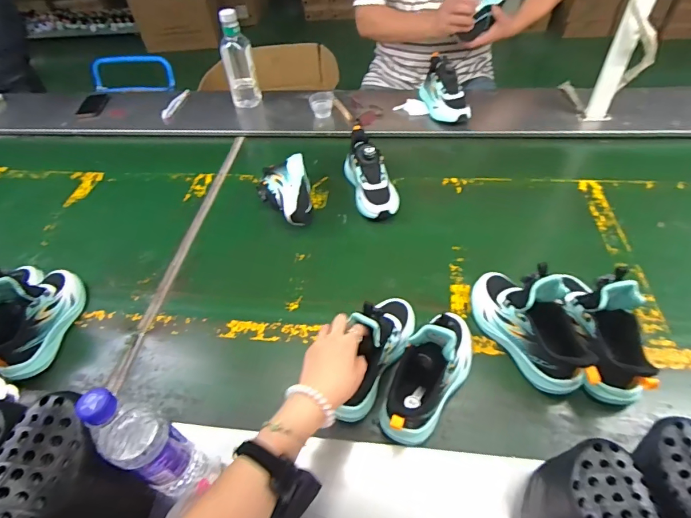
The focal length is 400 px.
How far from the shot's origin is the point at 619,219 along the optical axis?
82.8 cm

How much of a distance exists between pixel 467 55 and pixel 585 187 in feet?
1.991

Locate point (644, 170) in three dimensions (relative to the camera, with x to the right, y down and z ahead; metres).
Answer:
(0.760, -0.227, 1.045)

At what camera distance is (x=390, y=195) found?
2.791 ft

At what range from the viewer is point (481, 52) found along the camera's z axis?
50.11 inches

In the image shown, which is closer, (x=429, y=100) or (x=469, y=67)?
(x=429, y=100)

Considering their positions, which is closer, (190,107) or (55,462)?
(55,462)

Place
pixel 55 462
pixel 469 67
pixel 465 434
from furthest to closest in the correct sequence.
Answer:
pixel 469 67 → pixel 465 434 → pixel 55 462

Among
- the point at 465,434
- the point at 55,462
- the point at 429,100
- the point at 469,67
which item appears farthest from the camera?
the point at 469,67

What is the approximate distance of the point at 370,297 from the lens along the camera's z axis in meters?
0.717

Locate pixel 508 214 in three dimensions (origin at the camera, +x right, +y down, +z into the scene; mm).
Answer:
(338, -93, 845)

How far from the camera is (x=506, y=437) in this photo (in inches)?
22.29

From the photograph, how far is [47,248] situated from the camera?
2.600 ft

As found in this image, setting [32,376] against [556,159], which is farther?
[556,159]

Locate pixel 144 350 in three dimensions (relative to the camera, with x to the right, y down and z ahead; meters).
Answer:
(-0.334, 0.152, 0.658)

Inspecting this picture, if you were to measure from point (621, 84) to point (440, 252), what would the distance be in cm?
64.7

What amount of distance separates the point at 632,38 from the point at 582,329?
69.8 centimetres

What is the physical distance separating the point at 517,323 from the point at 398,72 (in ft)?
3.312

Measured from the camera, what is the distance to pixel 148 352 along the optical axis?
65.6 cm

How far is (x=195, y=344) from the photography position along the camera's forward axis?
666 mm

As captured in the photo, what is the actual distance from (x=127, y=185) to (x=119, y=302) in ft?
1.175

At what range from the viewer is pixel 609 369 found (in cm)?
55.2

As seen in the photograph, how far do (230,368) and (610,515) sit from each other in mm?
508
